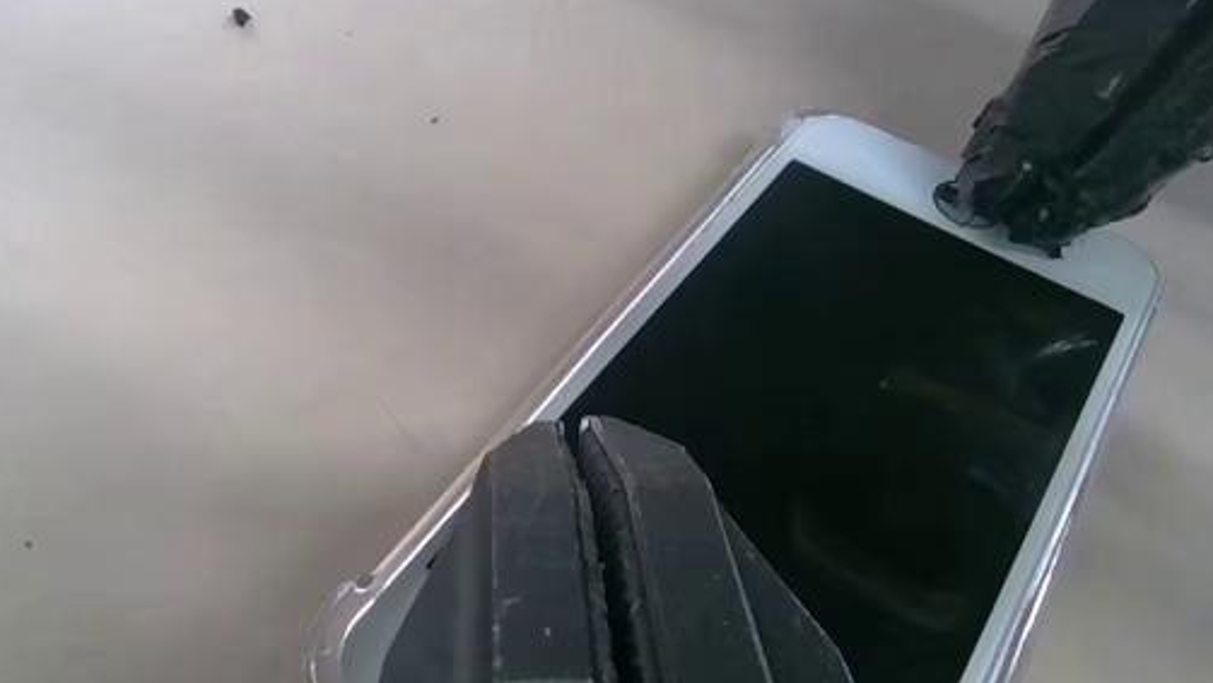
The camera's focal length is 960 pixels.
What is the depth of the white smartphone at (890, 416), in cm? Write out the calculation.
Physical size ≈ 6.5 cm
Edge pixels: (689, 223), (1051, 571)
Size in the image = √((1051 - 689)² + (571 - 223)²) = 502 px
Depth = focal length · physical size / size in the image = 960 · 6.5 / 502 = 12.4 cm
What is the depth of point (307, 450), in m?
0.11
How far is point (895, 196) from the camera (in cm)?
14.3
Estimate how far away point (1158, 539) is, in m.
0.12
